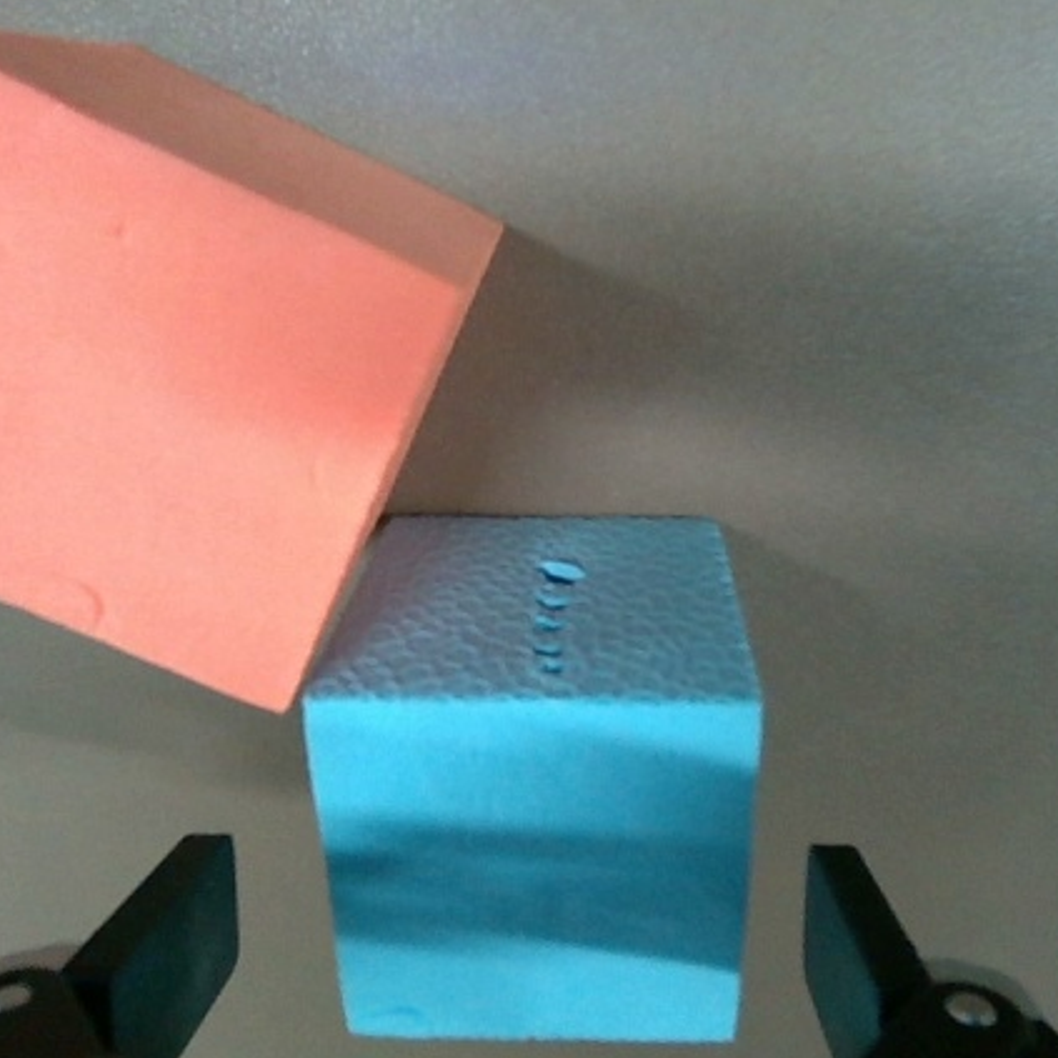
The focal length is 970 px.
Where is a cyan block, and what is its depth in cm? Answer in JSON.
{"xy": [534, 701], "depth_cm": 12.4}
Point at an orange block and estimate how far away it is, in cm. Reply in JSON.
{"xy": [138, 338], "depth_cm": 10.4}
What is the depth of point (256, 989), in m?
0.225
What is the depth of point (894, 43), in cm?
14.6
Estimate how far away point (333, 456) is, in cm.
11.1
